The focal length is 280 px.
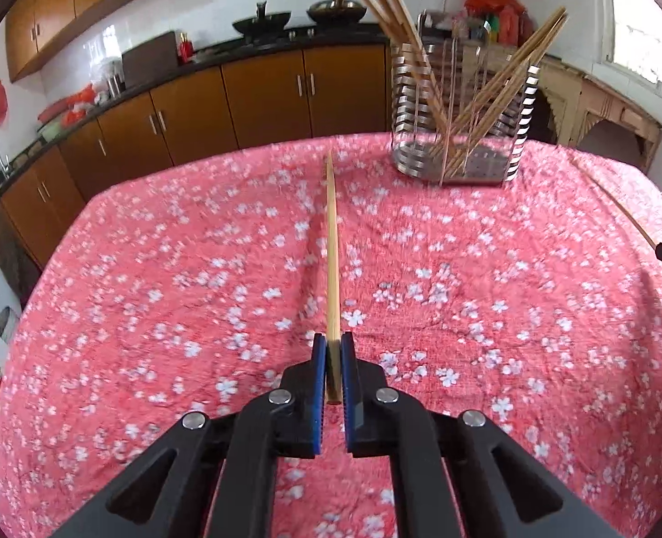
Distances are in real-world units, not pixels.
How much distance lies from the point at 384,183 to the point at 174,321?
0.20m

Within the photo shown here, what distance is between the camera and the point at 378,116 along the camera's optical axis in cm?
119.3

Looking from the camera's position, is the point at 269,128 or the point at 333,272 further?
the point at 269,128

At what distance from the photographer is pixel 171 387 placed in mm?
125

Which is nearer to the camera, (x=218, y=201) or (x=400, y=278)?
(x=400, y=278)

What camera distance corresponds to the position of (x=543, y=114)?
2.651 feet

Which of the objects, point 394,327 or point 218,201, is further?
point 218,201

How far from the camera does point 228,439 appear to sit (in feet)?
0.20

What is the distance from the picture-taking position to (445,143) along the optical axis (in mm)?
210

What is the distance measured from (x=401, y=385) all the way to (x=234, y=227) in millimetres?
167

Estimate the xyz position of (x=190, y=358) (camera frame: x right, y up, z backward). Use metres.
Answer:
(-0.079, -0.050, -0.136)

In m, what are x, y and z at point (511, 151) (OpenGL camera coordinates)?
(0.172, 0.113, -0.209)

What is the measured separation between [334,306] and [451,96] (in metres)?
0.19

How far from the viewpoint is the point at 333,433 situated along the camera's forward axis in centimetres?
10.8

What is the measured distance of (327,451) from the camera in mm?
103

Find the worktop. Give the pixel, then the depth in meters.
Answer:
[199, 55], 1.111 meters

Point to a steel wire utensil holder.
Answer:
[460, 127]

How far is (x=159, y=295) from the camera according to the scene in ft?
0.56

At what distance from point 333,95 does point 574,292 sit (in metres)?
1.25
